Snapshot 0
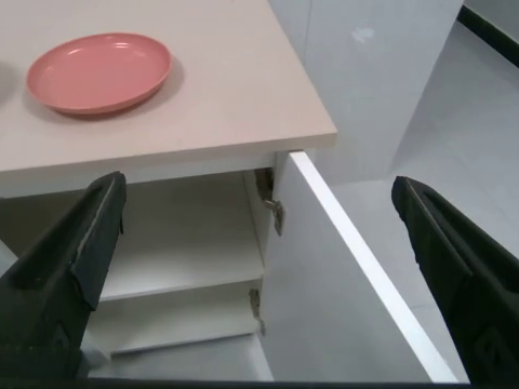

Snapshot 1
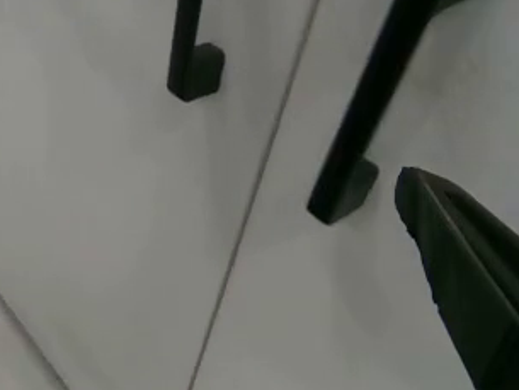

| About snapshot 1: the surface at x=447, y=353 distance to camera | 9.4 inches |
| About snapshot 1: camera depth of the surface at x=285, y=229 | 10.7 inches |
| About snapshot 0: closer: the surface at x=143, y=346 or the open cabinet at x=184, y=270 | The open cabinet at x=184, y=270 |
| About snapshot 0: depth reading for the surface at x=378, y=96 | 46.4 inches |
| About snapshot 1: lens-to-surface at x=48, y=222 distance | 18.3 inches |
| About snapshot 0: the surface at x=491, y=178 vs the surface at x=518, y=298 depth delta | 51.8 inches |
